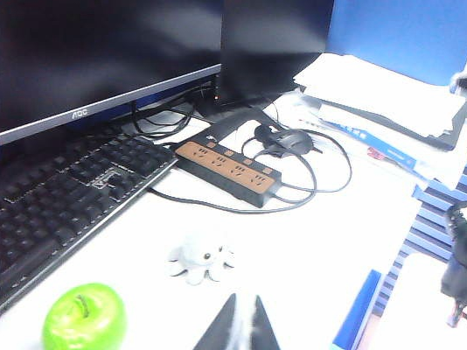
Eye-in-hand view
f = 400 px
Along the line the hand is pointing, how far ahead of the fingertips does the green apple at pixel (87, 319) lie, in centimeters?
Around 18.9 centimeters

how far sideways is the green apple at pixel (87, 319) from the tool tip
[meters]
Left: 0.184 meters

